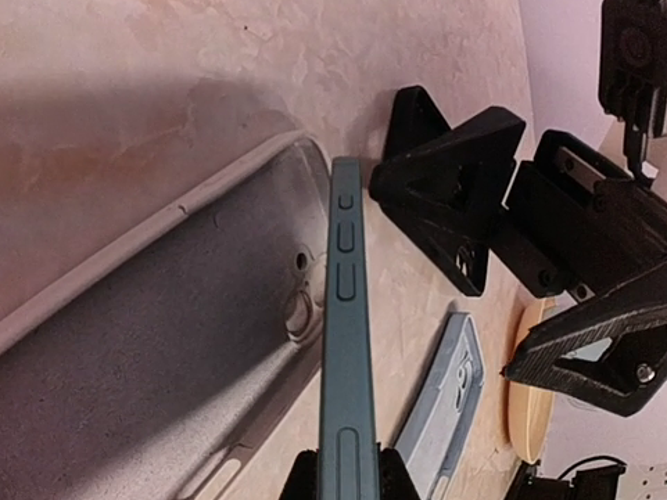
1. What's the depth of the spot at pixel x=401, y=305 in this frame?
247 mm
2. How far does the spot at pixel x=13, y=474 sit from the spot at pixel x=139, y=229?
69 mm
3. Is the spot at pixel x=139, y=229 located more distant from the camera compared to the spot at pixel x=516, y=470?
No
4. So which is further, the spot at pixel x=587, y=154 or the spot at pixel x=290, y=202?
The spot at pixel x=587, y=154
